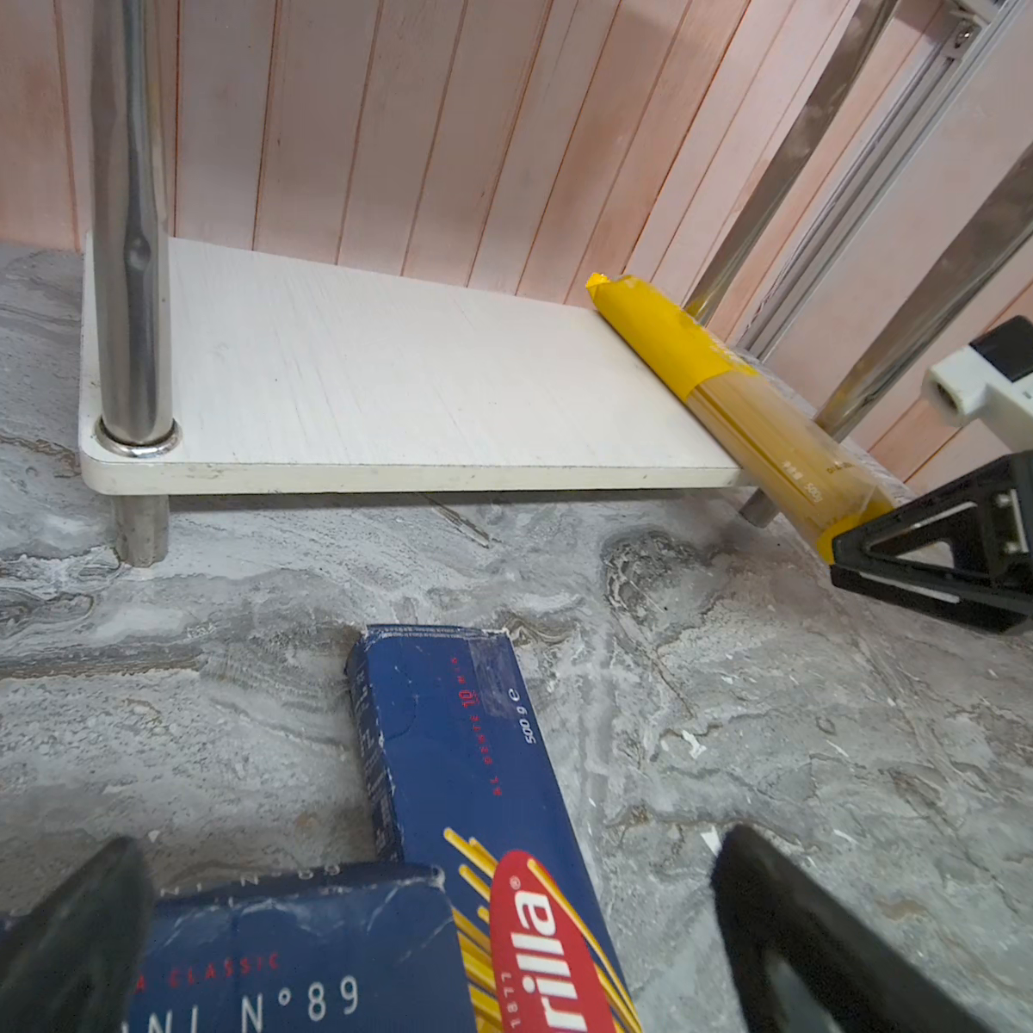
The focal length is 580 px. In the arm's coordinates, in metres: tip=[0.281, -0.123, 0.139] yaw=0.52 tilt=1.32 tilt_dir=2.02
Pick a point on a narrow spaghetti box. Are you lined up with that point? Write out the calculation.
Narrow spaghetti box: pixel (455, 762)
Where the gripper would land if it went straight down: (350, 978)
Offset right in the image ≈ 0.037 m
Offset up in the image ≈ 0.069 m
Image right, in the arm's axes = (cos(yaw), sin(yaw)) = (cos(0.52), sin(0.52)) = (0.868, 0.497)
Image up, in the arm's axes = (-sin(yaw), cos(yaw)) = (-0.497, 0.868)
Move = offset right * image right + offset up * image up = 0.037 * (0.868, 0.497) + 0.069 * (-0.497, 0.868) = (-0.002, 0.078) m
Goal = tip + move = (0.281, -0.123) + (-0.002, 0.078) = (0.279, -0.045) m
Distance to move = sqrt((-0.002)^2 + 0.078^2) = 0.078 m
Lined up (within 0.02 m)? 0.078 >= 0.02, so no
